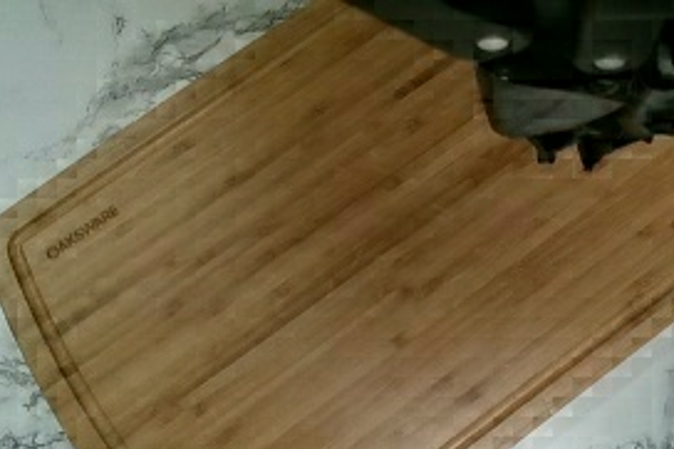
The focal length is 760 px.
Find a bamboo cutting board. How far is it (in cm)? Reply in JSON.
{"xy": [370, 308], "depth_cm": 45.3}
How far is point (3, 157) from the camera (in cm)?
48.4
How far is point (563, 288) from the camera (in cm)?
45.5
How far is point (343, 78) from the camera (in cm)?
47.9
